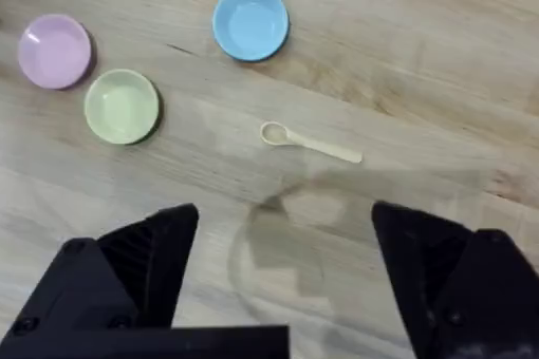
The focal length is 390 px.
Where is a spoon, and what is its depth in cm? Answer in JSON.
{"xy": [309, 143], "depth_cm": 40.8}
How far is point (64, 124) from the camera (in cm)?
42.1
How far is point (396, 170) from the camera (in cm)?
40.6
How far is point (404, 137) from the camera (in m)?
0.41
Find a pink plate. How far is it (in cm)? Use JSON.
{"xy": [56, 51], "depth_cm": 41.6}
